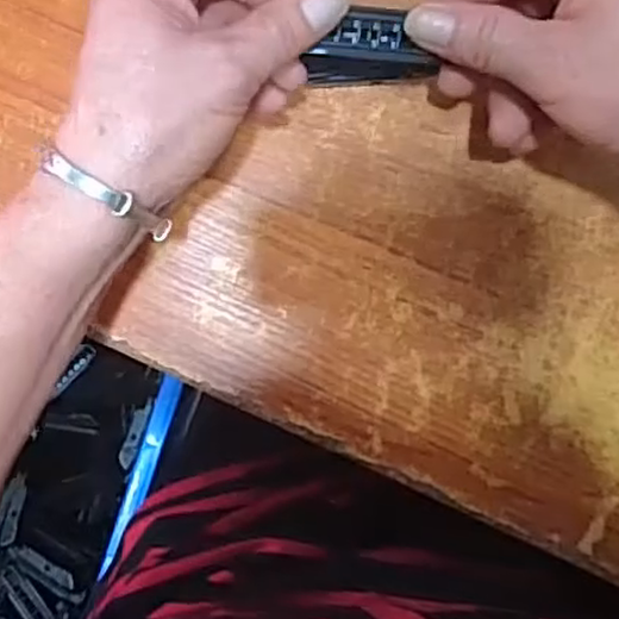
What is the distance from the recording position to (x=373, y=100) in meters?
0.36

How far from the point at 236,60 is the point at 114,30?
0.141 feet

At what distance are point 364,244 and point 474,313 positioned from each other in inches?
2.17

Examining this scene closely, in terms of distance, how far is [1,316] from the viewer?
0.26 metres

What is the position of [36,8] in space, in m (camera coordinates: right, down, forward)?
(-0.130, -0.143, 0.347)

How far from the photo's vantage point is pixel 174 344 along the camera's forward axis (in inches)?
14.22

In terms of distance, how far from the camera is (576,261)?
1.205ft

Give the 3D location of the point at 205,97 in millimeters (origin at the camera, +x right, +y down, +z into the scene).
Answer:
(-35, -71, 256)

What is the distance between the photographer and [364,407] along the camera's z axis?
36.7 cm

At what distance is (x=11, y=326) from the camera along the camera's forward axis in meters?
0.26

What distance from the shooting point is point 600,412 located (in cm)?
37.1

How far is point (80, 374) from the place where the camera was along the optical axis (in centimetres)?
73.4

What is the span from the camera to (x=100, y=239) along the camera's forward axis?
0.26 meters

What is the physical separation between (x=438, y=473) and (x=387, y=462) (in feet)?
0.07

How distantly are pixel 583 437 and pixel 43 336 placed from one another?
0.23 meters

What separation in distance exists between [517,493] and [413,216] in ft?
0.41

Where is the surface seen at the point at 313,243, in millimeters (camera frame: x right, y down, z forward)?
(1, -31, 362)

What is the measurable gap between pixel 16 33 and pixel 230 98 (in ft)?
0.50
